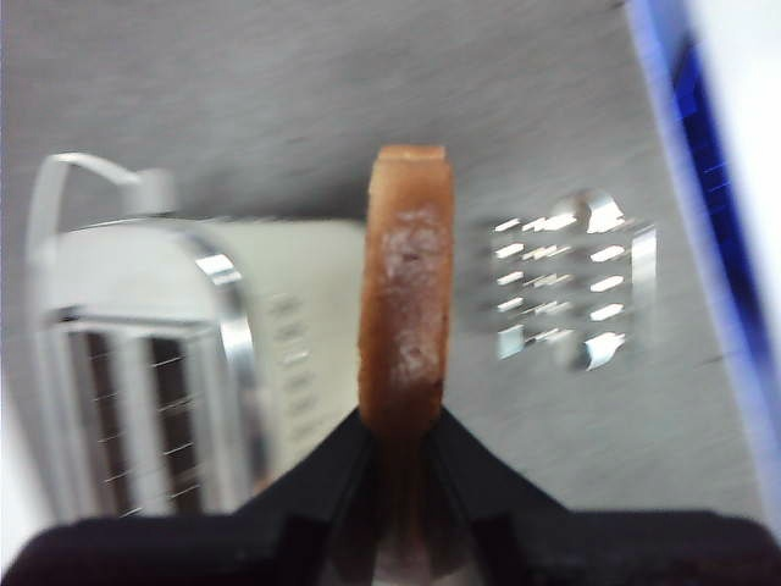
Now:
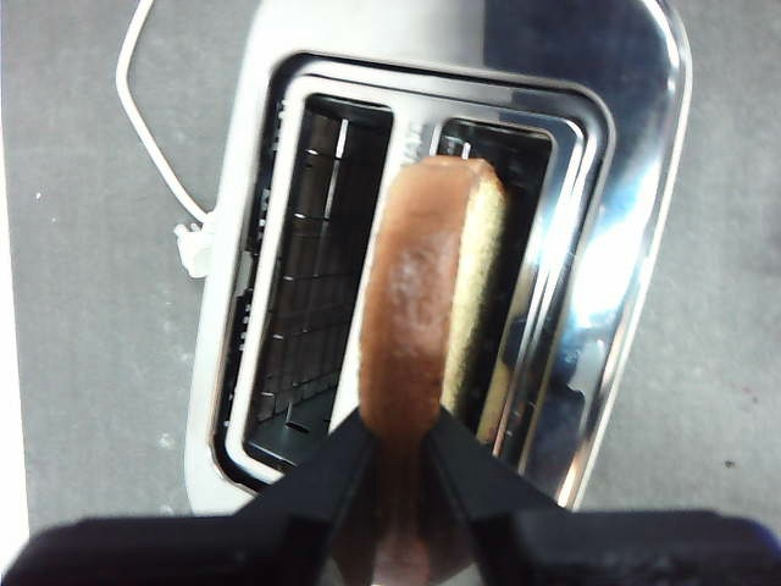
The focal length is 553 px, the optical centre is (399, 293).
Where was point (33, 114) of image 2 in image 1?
out of view
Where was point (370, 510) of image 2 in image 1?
on the gripper
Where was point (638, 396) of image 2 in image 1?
hidden
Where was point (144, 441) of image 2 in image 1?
hidden
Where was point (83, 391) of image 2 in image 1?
hidden
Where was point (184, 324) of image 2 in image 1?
hidden
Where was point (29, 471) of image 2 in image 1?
out of view
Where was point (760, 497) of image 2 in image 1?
hidden
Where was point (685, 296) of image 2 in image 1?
hidden
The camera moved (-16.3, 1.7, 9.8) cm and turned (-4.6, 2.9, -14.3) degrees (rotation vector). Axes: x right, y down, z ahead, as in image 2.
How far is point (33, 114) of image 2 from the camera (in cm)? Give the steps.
Match in image 1: out of view, so can't triangulate
Depth: about 51.5 cm
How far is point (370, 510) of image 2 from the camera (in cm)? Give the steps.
Match in image 1: it moves with the camera, so can't triangulate
Depth: about 10.9 cm
